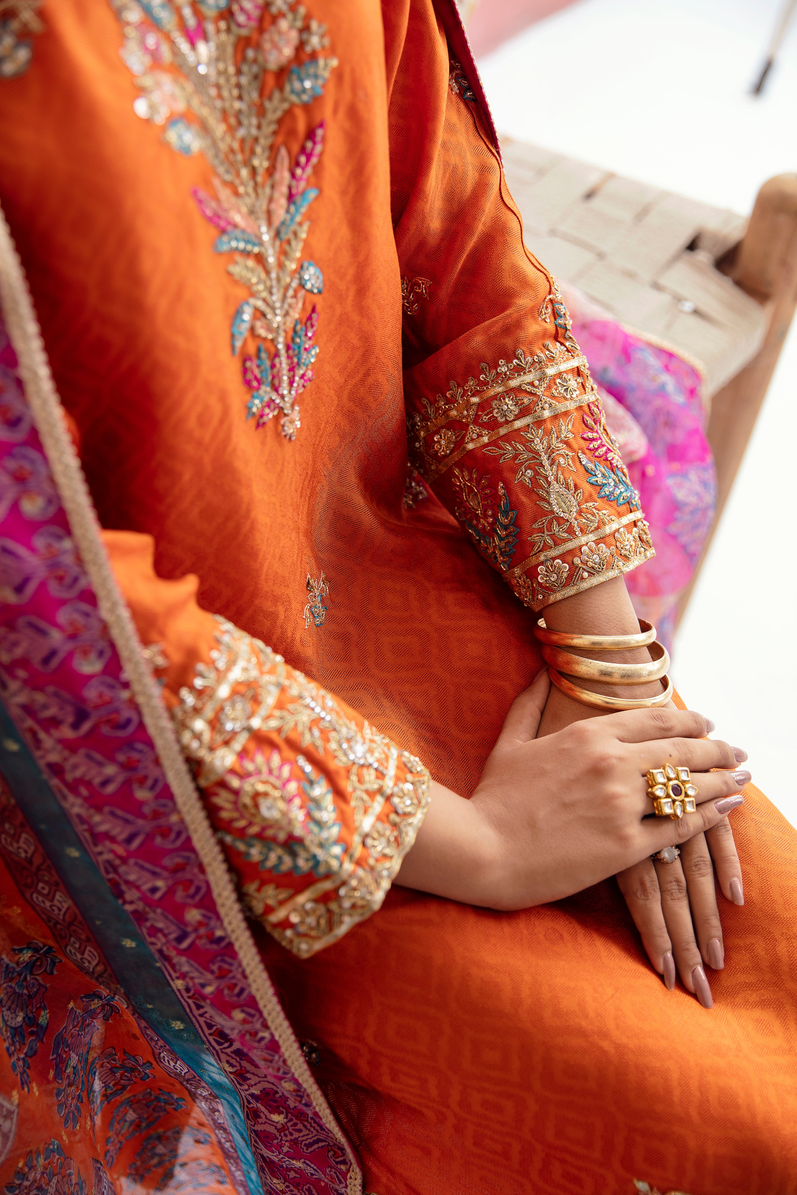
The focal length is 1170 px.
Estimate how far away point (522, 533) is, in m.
0.656
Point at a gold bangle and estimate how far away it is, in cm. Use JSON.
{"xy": [609, 668], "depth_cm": 64.3}
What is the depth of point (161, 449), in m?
0.489
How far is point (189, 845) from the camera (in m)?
0.492
